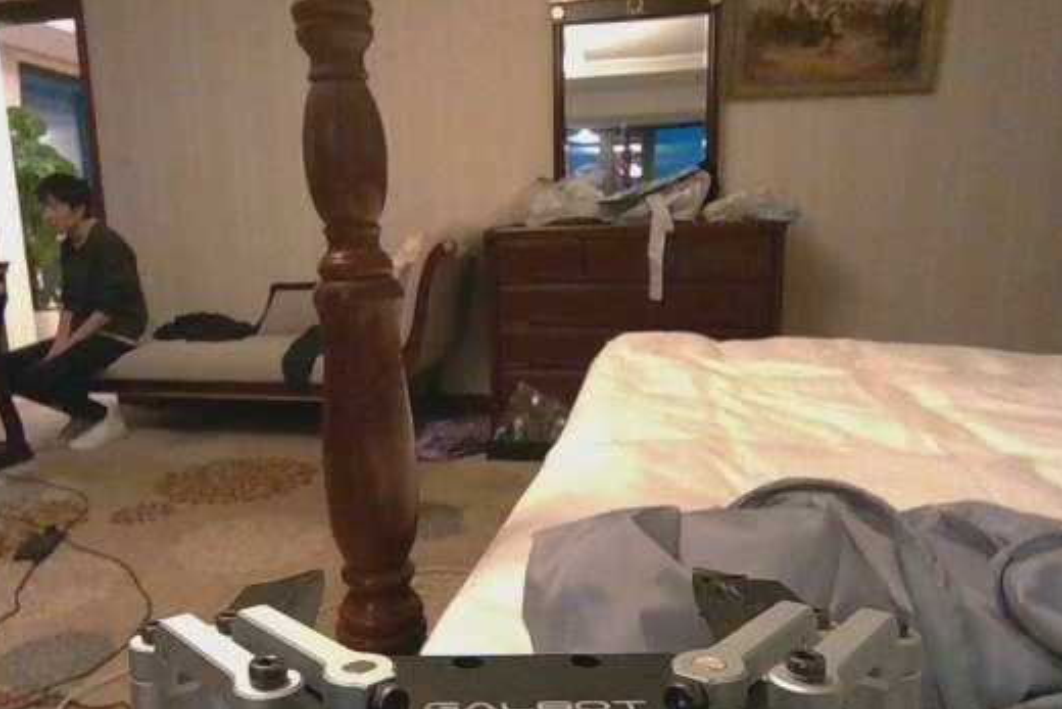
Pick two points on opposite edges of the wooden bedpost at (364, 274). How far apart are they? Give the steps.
Physical size ≈ 7.0 cm
Edge pixels: (319, 278), (390, 273)
Size in the image = sqrt((390 - 319)^2 + (278 - 273)^2) = 71 px
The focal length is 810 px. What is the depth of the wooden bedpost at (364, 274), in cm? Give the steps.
Distance from the camera = focal length * physical size / size in the image = 810 * 7.0 / 71 = 79.9 cm
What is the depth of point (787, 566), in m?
0.398
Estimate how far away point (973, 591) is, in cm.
48.1
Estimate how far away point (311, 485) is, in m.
2.928
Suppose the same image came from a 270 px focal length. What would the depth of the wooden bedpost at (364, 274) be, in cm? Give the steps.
Distance from the camera = focal length * physical size / size in the image = 270 * 7.0 / 71 = 26.6 cm
